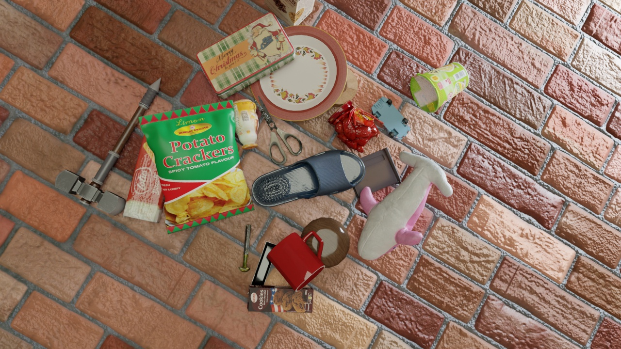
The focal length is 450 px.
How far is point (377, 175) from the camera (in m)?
1.041
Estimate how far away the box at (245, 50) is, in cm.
101.0
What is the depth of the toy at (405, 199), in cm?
99.4
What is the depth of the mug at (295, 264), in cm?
96.7
